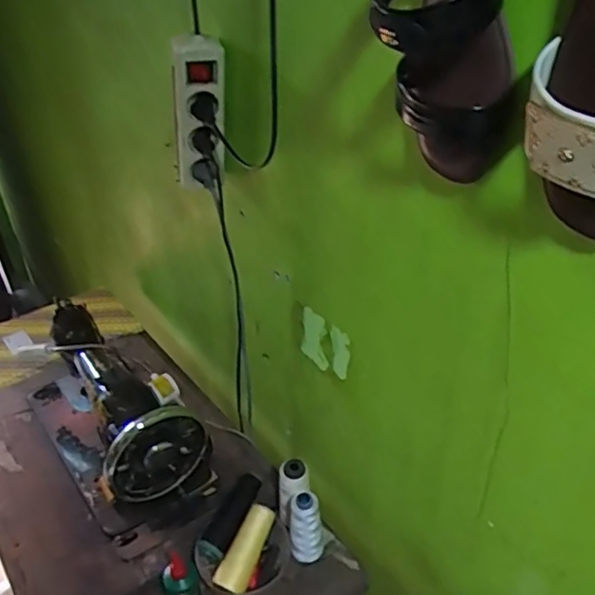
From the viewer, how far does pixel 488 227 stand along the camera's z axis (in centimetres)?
47.3

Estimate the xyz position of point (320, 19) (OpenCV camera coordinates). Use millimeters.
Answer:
(21, -248, 535)

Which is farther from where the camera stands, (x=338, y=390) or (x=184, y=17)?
(x=338, y=390)

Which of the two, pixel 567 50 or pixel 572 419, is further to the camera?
pixel 572 419

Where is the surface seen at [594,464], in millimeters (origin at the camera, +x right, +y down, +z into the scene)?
(240, 135, 483)

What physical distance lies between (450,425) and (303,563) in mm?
347

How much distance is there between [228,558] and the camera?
762mm

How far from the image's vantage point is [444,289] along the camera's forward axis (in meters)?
0.553

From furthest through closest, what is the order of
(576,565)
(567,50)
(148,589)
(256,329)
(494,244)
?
(256,329)
(148,589)
(576,565)
(494,244)
(567,50)

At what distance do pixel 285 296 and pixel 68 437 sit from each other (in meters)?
0.459

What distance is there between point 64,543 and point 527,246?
0.735 meters

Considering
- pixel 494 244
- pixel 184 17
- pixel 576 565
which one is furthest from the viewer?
pixel 184 17

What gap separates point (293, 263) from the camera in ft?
2.568

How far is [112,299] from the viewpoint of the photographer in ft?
4.173

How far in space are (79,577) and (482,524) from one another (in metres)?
0.516

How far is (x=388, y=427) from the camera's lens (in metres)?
0.715

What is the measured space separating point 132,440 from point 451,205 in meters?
0.477

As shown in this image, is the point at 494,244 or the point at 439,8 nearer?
the point at 439,8

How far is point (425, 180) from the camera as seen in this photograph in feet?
1.625

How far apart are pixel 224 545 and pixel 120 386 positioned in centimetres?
24.8

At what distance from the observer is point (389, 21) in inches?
14.74

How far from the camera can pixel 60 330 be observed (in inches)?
36.76

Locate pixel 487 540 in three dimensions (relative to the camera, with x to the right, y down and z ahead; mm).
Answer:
(205, 261, 644)
